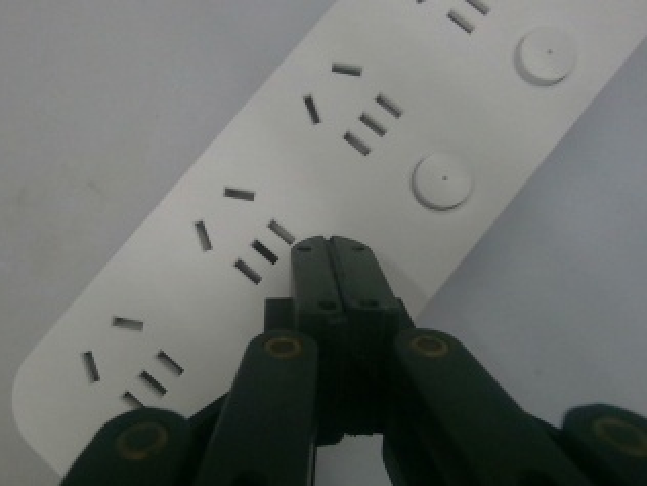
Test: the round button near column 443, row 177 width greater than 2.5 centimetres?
No.
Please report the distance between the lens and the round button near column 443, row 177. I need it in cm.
11.0
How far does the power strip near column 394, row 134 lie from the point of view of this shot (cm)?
11.2
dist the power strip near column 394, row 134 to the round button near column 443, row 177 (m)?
0.016
